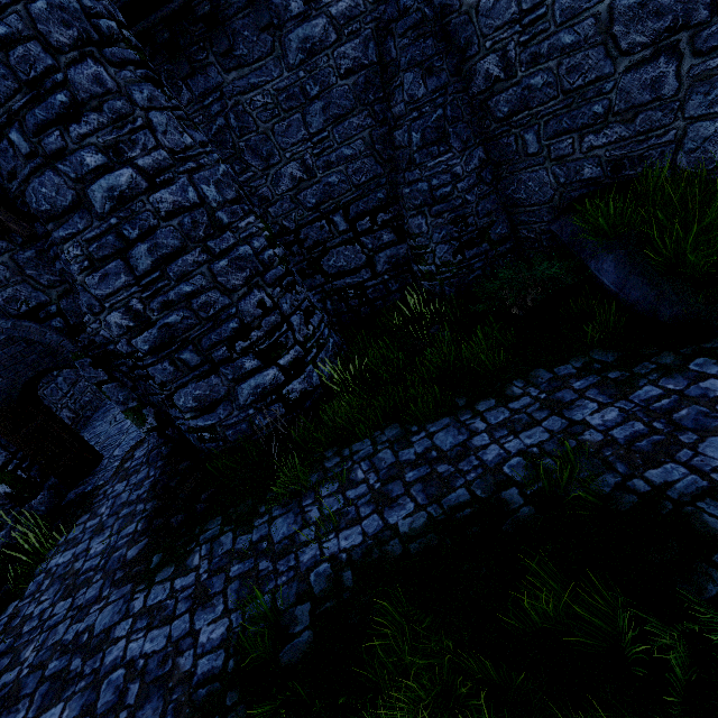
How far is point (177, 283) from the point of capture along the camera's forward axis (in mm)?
6512

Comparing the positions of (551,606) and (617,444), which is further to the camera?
(617,444)

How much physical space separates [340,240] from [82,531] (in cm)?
887

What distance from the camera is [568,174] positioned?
7.33m

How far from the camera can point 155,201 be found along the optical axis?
236 inches

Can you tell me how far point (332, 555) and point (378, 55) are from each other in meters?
9.62

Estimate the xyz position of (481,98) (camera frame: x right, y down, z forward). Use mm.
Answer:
(2562, -5441, 7488)

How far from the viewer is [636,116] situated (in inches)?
242

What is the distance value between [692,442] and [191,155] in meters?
8.31

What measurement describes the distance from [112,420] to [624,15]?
52.5 feet

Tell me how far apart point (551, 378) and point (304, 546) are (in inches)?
173

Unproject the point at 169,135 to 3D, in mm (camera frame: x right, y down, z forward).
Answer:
(-3227, -3821, 6129)

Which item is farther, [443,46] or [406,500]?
[443,46]

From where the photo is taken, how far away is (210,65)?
7.82m

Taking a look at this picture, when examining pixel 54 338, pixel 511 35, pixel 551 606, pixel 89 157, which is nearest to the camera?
pixel 551 606

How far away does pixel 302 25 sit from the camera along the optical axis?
7.48 meters

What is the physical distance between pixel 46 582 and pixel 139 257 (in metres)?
6.16

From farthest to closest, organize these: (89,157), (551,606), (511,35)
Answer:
1. (511,35)
2. (89,157)
3. (551,606)

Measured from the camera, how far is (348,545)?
4.62 metres

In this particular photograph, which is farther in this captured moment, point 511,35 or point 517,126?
point 517,126

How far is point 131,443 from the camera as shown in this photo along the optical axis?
393 inches

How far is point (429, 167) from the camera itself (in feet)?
25.8

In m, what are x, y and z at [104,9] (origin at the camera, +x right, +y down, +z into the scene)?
(-4.09, -5.63, 5.79)
